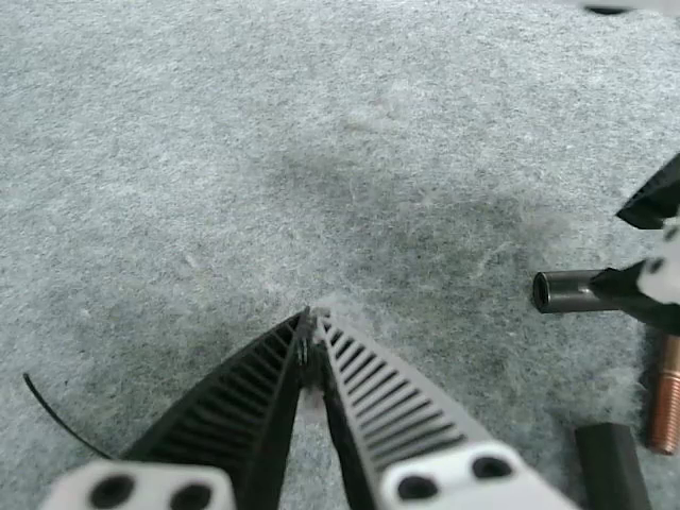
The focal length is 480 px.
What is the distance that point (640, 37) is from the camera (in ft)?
1.08

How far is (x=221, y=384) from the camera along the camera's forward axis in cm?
10.3

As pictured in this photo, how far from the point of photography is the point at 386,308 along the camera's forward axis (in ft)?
0.72

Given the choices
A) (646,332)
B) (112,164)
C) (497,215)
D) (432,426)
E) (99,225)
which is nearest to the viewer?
(432,426)

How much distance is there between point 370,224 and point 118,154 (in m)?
0.17

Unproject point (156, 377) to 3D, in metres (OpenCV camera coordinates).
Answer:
(-0.080, 0.052, 0.209)

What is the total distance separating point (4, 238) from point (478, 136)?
275mm

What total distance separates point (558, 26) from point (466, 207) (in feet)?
0.63

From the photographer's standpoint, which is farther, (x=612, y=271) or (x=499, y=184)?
(x=499, y=184)

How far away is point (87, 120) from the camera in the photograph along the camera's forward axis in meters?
0.33

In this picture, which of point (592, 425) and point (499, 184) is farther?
point (499, 184)

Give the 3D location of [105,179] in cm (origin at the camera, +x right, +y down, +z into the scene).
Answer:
(-14.1, -4.7, 29.0)

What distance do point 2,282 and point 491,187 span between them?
0.856 feet

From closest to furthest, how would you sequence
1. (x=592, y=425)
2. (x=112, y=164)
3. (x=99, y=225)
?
1. (x=592, y=425)
2. (x=99, y=225)
3. (x=112, y=164)

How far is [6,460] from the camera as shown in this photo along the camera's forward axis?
0.19 metres

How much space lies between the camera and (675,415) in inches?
6.82

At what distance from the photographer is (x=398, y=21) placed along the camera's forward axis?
366mm

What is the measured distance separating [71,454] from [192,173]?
160 millimetres

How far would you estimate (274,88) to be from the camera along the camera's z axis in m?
0.33

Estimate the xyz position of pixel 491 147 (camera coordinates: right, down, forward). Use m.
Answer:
(0.087, -0.063, 0.276)

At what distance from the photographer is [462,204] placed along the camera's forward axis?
0.25 metres

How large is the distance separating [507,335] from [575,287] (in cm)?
3.4
